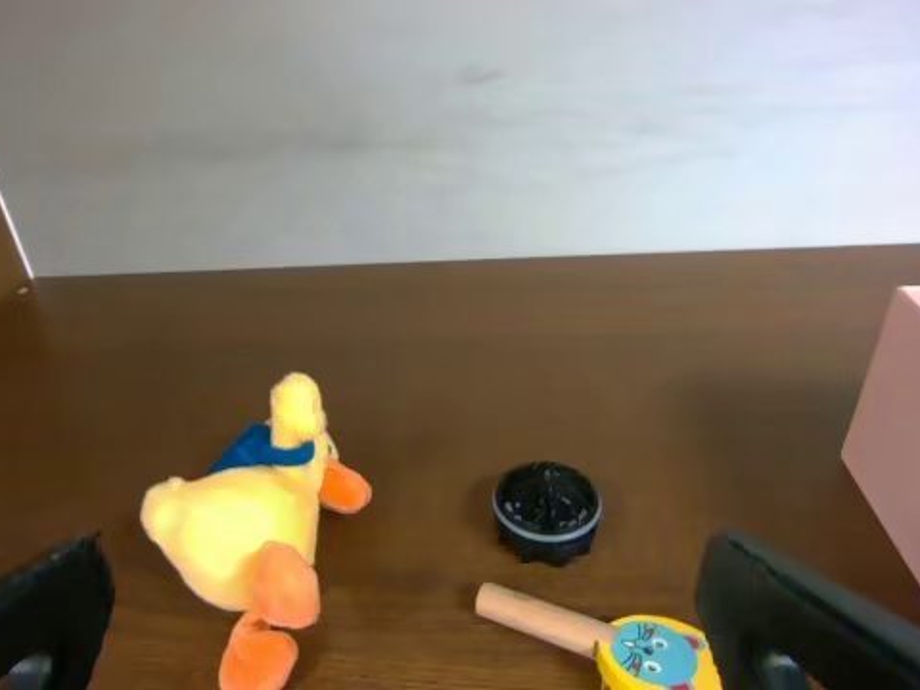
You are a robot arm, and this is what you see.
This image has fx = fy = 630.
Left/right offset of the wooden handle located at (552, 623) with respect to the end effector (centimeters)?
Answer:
It comes to 6 centimeters to the right.
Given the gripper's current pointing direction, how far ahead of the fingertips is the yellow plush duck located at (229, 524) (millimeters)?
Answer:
135 millimeters from the fingertips.
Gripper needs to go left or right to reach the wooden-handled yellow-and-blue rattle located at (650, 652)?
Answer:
The wooden-handled yellow-and-blue rattle located at (650, 652)? right.
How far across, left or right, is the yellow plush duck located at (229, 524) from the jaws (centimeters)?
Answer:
Looks like 8 centimeters to the left.
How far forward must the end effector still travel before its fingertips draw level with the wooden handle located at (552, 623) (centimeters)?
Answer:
Roughly 11 centimeters ahead of the tips.
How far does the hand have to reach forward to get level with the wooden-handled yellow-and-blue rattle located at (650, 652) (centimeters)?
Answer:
The wooden-handled yellow-and-blue rattle located at (650, 652) is 9 centimeters ahead.
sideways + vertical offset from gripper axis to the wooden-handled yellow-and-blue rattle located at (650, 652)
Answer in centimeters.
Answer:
In the tool frame, pointing the fingers straight at the wooden-handled yellow-and-blue rattle located at (650, 652) calls for a shift of 9 centimeters to the right and 14 centimeters down.
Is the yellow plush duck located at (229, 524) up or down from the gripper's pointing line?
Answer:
To aim directly at the yellow plush duck located at (229, 524), the end effector must shift, in its own frame, down.
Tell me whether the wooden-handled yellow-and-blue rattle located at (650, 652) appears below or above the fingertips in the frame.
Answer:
In the frame, the wooden-handled yellow-and-blue rattle located at (650, 652) is below the fingertips.
